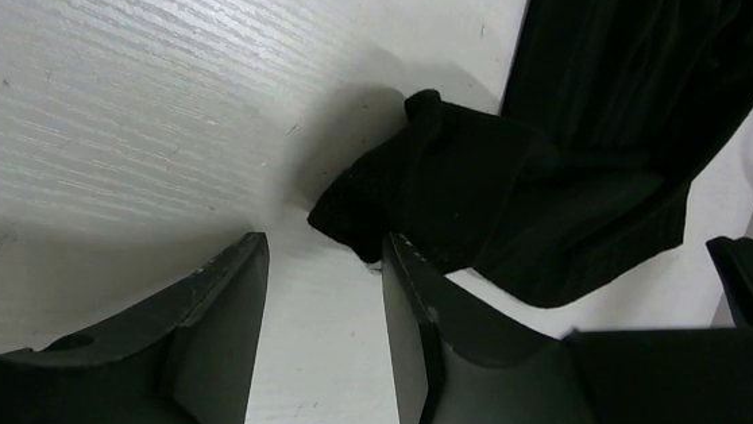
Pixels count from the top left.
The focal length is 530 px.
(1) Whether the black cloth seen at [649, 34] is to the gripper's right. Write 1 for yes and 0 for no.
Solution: 1
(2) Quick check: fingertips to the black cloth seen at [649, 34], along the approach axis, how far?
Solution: 0.164 m
